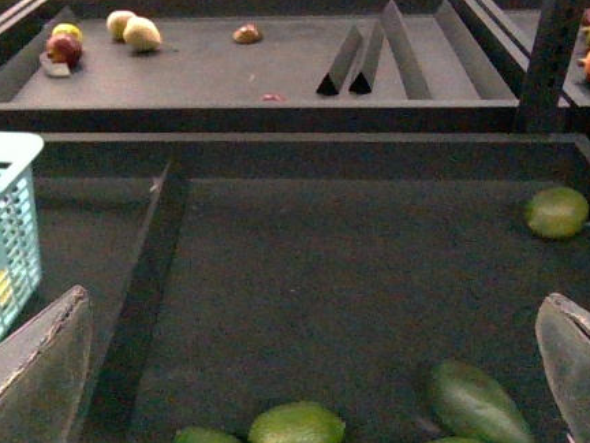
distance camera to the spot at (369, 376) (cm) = 57.7
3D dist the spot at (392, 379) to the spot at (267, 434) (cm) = 15.7
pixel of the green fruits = (298, 434)
